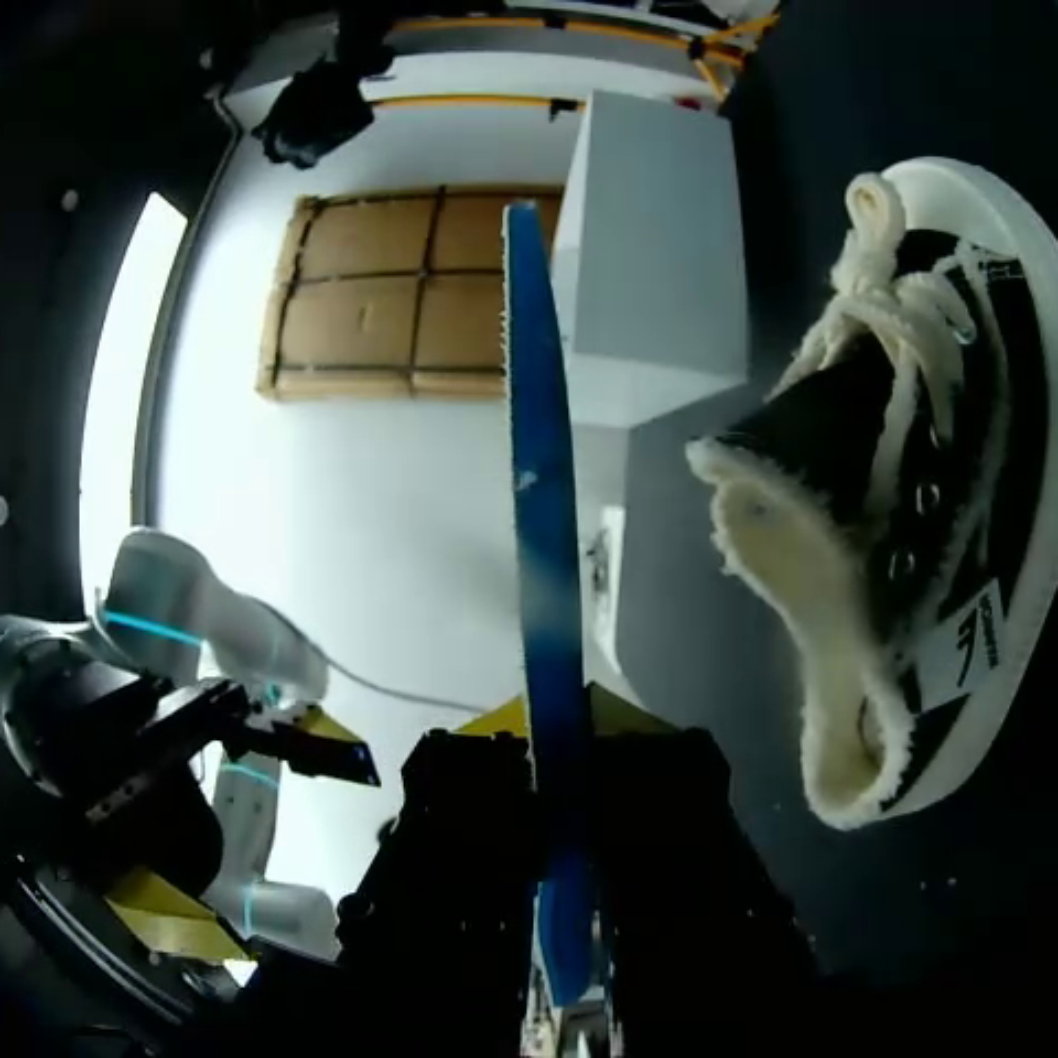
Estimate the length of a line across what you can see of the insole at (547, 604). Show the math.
Physical size ≈ 1.0 cm
Edges: (520, 606), (581, 602)
Apparent size = √((581 − 520)² + (606 − 602)²) = 61 px
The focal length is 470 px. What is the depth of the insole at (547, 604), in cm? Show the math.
Distance = focal length × physical size ÷ apparent size = 470 × 1.0 ÷ 61 = 7.7 cm
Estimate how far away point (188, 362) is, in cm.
136.8
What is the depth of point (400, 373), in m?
1.376
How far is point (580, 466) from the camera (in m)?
1.571
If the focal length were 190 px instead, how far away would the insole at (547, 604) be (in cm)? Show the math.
Distance = focal length × physical size ÷ apparent size = 190 × 1.0 ÷ 61 = 3.1 cm
